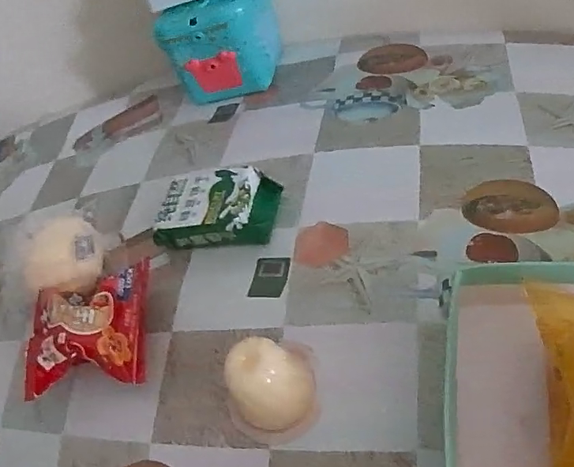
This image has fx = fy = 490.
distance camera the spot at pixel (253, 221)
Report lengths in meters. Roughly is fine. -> approximately 0.27 m
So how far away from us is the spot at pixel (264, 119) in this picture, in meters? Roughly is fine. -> approximately 0.35 m
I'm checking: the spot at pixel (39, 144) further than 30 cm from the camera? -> yep
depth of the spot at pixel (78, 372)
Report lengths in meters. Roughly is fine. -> approximately 0.27 m
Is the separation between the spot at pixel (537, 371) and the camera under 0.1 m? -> nope
